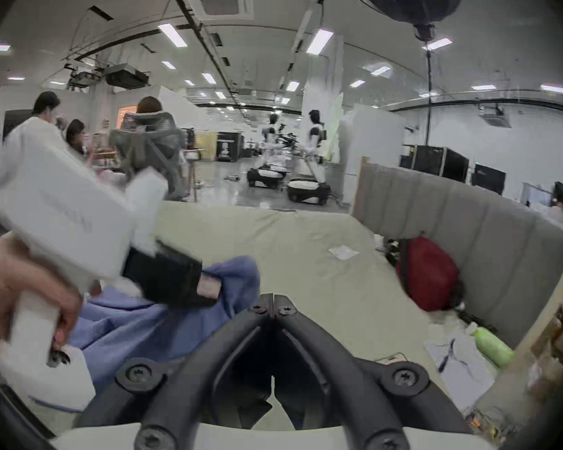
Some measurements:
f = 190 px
Prompt: Estimate the distance from the camera to the surface at (268, 79). Round it.
Response: Around 6.3 metres.

Prompt: Tell me the distance from the viewpoint to the surface at (189, 93). Round it.
Response: Around 6.0 metres.

Prompt: Say which is nearer to the lens: the surface at (439, 147) or the surface at (221, 85).
Response: The surface at (439, 147).

